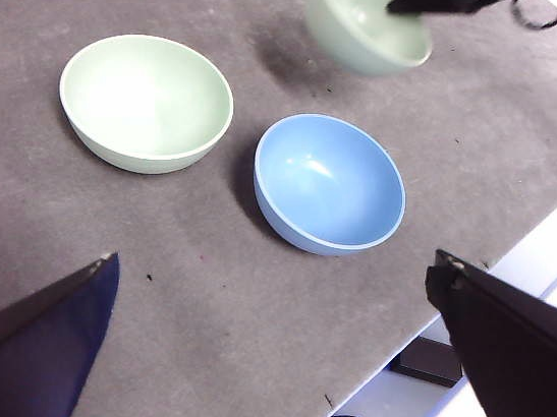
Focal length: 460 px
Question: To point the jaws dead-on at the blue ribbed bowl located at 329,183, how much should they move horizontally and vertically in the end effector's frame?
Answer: It's 5.2 centimetres to the right and 9.4 centimetres down.

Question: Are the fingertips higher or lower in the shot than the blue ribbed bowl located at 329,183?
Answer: In the shot, the fingertips appear lower than the blue ribbed bowl located at 329,183.

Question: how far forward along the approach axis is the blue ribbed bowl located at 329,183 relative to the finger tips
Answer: 30.4 centimetres.

